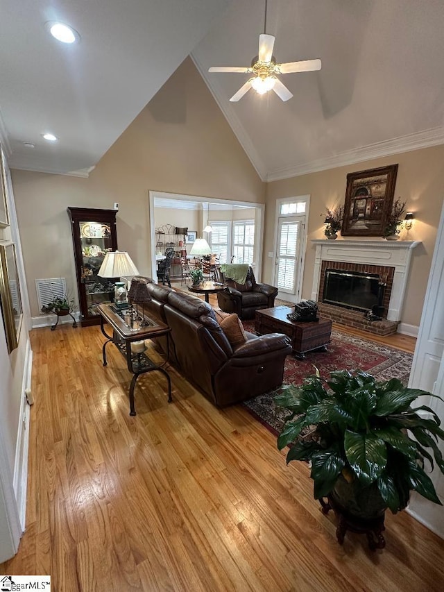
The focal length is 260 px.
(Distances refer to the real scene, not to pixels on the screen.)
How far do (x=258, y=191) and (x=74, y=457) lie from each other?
21.3ft

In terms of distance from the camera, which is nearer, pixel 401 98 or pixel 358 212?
pixel 401 98

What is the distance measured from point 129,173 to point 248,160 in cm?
297

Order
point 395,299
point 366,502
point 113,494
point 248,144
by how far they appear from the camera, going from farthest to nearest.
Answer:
point 248,144
point 395,299
point 113,494
point 366,502

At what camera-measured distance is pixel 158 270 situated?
8.74 metres

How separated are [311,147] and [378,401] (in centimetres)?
555

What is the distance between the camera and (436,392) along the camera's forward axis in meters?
1.41

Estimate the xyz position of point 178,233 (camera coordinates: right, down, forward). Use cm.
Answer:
(-177, -255, 1062)

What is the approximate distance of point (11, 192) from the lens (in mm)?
3840

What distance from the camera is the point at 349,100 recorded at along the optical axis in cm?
416

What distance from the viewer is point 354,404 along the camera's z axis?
3.81ft

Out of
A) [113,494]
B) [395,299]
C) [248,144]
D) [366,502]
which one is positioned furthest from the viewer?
[248,144]

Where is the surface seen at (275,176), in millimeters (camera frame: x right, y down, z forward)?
(1334, -2999, 6539)

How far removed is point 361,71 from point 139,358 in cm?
488

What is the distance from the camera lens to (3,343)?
1658 millimetres

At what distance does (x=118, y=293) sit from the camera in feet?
10.0

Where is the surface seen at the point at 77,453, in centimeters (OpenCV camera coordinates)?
(-106, 115, 190)

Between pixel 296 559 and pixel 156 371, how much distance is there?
214 centimetres

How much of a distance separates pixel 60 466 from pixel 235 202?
5911mm

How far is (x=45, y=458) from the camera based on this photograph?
1854 millimetres

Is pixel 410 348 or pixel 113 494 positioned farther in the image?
pixel 410 348

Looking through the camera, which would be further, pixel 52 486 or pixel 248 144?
pixel 248 144

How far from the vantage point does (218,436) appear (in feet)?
6.81
